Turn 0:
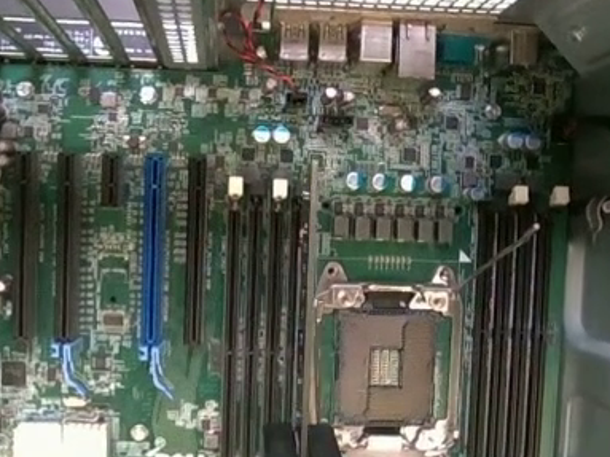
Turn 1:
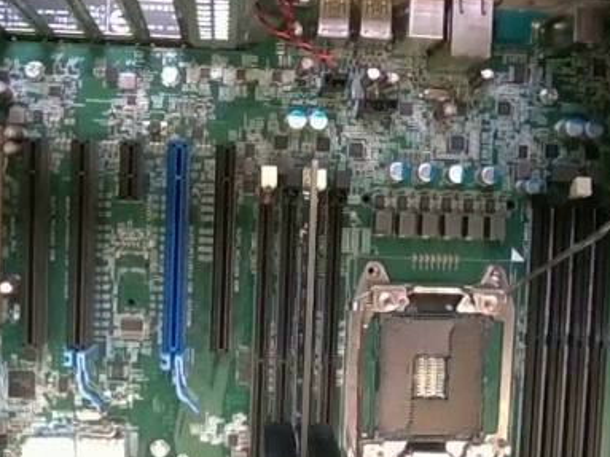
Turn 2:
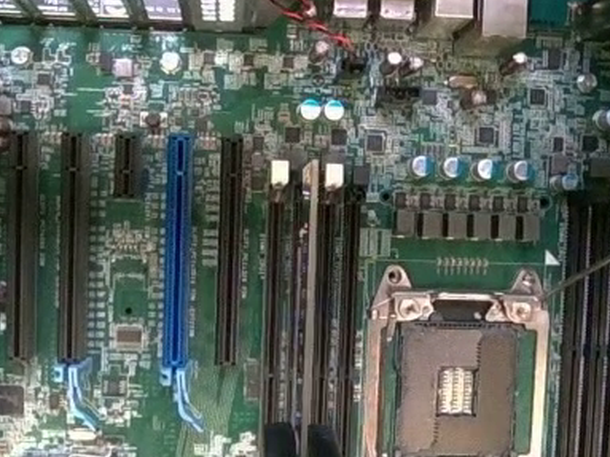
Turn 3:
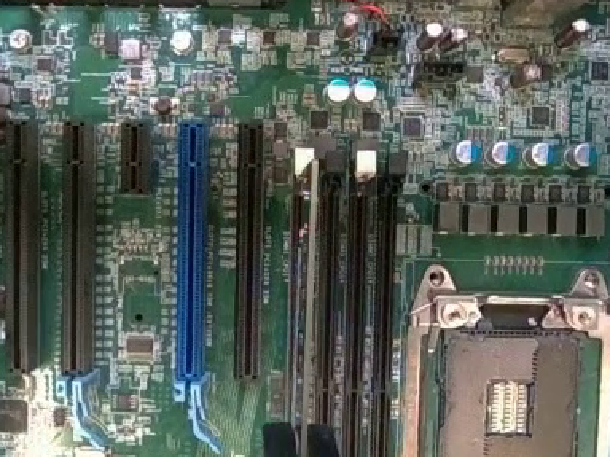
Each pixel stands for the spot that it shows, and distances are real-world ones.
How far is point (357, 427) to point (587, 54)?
15.7cm.
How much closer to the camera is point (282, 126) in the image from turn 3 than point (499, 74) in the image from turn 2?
3.9cm.
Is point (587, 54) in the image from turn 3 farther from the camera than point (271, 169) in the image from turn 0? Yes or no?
No.
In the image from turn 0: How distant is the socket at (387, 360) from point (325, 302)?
4.3cm.
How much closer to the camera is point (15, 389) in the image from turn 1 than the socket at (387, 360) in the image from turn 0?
5.1cm.
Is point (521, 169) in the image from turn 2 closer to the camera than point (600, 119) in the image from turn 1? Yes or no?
Yes.
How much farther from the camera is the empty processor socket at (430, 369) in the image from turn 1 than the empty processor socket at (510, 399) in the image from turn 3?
5.5cm.
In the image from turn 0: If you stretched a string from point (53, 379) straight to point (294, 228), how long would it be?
13.8cm.
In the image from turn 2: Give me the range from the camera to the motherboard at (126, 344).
24.6cm.
